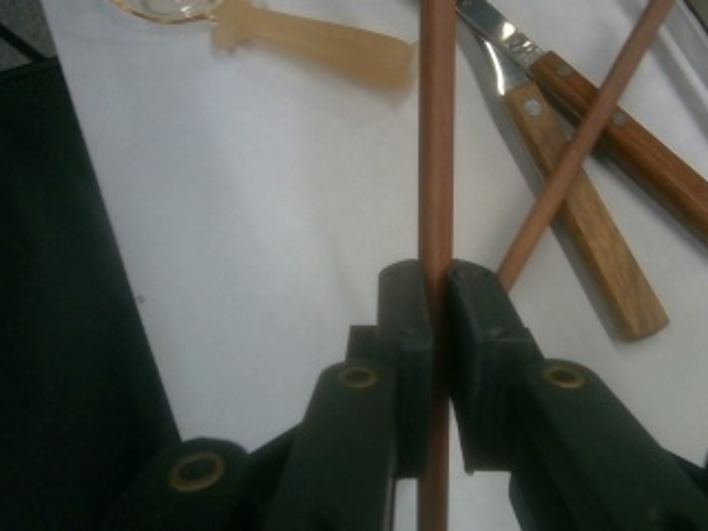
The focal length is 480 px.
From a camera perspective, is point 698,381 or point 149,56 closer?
point 698,381

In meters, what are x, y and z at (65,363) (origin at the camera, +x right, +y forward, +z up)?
(-0.112, 0.196, -0.039)

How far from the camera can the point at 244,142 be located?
0.185m

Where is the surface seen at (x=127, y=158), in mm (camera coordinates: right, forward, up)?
(-84, 187, 40)

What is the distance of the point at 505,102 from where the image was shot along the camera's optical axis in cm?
17.1

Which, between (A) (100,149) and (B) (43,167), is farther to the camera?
(B) (43,167)

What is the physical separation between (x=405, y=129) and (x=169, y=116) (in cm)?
9.1

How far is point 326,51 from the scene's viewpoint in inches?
6.99

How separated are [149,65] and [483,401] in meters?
0.187

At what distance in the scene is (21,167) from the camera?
0.786 ft

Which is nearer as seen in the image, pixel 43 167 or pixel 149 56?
pixel 149 56

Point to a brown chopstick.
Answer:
(434,142)

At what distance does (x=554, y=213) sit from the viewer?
15.5 cm

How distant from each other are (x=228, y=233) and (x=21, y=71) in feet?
0.916

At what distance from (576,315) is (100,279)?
191 millimetres

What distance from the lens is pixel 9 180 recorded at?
0.234 meters

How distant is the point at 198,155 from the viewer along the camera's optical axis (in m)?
0.185

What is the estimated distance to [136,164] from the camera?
18.6 cm
